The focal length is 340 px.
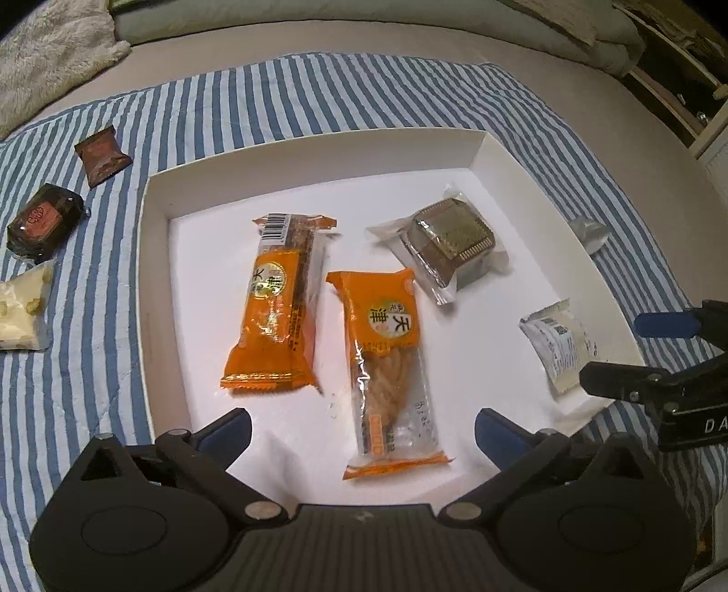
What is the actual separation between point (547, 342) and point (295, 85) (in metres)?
0.409

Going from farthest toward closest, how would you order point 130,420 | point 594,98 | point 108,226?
1. point 594,98
2. point 108,226
3. point 130,420

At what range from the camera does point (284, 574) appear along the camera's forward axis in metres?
0.043

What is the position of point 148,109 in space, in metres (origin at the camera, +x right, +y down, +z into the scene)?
(-0.270, -0.282, 0.295)

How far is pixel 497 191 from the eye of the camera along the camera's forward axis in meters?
0.299

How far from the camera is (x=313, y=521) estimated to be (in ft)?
0.189

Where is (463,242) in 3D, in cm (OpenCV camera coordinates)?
(7.3, -6.5, 23.0)

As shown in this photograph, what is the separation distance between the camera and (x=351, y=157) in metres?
0.270

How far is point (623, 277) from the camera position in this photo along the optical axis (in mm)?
304

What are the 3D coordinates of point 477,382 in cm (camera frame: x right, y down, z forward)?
(8.1, 3.6, 22.8)

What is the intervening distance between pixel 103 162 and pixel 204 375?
27.9cm

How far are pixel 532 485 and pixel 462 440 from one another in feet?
0.481

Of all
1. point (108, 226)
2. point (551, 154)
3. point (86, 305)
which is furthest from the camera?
point (551, 154)

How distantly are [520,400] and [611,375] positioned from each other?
8.9 centimetres

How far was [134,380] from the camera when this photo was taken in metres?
0.188

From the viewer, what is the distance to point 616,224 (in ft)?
1.116

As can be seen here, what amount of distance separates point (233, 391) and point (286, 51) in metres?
0.560

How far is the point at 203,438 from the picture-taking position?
0.101 meters

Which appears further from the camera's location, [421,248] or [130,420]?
[421,248]

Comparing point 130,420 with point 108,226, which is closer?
point 130,420

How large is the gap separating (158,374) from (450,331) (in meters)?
0.196

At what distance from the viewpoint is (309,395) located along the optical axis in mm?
209

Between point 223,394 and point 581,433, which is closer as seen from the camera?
point 223,394
